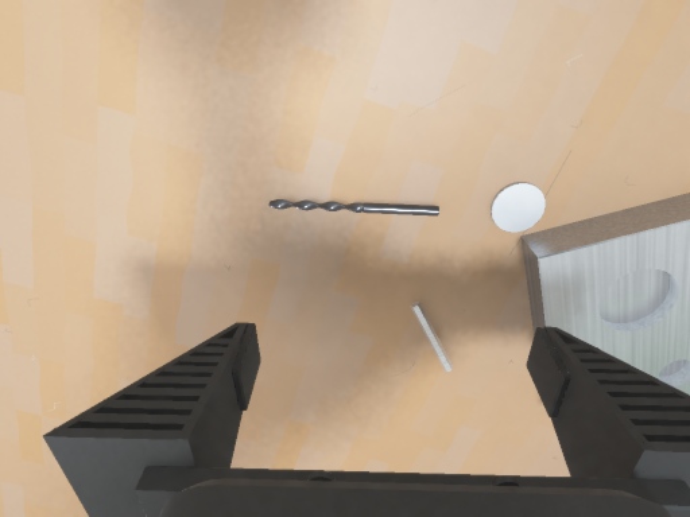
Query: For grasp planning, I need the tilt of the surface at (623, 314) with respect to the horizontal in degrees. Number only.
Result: 0
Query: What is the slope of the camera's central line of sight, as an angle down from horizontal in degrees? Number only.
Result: 62
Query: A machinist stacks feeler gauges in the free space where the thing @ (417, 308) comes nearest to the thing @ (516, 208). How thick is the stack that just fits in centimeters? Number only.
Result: 4.2
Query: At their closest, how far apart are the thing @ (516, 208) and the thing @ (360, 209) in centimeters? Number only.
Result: 1.9
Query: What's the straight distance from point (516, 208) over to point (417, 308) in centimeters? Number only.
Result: 5.4
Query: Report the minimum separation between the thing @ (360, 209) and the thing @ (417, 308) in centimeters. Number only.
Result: 3.8
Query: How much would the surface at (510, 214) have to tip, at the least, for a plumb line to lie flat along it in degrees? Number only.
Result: 90
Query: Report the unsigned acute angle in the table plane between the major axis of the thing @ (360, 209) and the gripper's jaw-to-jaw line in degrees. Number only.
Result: 3
